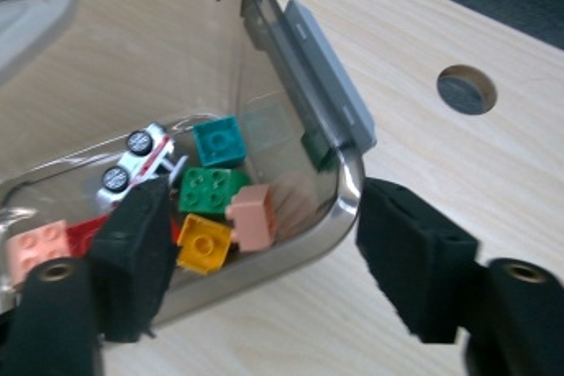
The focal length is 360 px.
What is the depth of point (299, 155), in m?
0.176
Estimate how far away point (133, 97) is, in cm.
29.6
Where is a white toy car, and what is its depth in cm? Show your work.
Location: (148, 142)
Edges: (102, 180), (173, 147)
Apparent size = √((173 − 102)² + (180 − 147)²) = 78 px
Physical size ≈ 4.9 cm
Distance from the camera = focal length × physical size / apparent size = 360 × 4.9 / 78 = 22.6 cm
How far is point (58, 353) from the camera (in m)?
0.052
